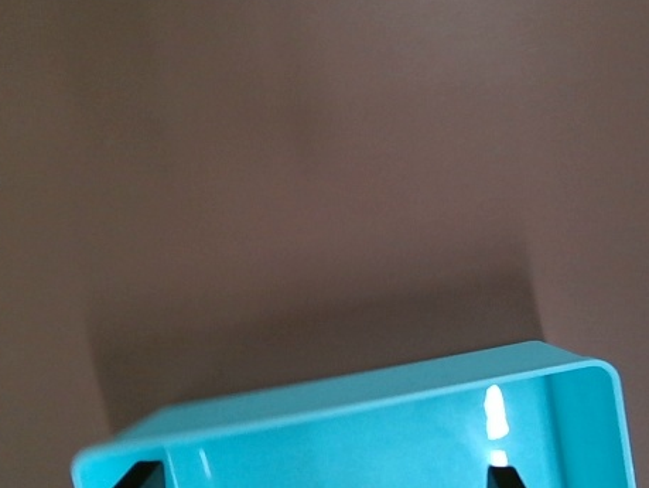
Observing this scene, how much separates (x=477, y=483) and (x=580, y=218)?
0.212 metres

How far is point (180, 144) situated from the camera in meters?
0.407

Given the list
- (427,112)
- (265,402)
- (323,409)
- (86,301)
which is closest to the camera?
(323,409)

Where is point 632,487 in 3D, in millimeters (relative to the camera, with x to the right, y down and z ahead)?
(177, 140, 292)

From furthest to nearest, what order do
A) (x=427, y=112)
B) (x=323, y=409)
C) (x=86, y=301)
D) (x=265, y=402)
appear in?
(x=86, y=301)
(x=427, y=112)
(x=265, y=402)
(x=323, y=409)

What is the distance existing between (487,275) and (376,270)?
8.1cm

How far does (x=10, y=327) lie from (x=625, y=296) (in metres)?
0.459

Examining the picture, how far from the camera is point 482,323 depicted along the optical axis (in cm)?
39.3

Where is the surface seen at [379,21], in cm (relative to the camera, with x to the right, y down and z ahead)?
(3.9, -15.6, 39.2)

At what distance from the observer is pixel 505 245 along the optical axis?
1.278ft

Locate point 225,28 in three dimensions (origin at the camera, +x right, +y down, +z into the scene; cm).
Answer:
(-6.9, -15.1, 40.2)

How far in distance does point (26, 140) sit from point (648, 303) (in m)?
0.470

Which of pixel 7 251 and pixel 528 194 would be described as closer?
pixel 528 194

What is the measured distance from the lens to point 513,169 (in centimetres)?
38.7

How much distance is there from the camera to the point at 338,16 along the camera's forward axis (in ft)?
1.294

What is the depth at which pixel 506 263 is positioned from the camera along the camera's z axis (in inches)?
15.35

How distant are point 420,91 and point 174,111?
176mm

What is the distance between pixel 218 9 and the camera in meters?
0.402

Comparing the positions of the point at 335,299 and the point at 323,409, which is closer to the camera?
the point at 323,409

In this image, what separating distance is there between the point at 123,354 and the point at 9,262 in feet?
0.355

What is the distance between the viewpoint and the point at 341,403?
1.037 ft

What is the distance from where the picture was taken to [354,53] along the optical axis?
0.394 meters

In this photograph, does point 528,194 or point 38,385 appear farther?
point 38,385
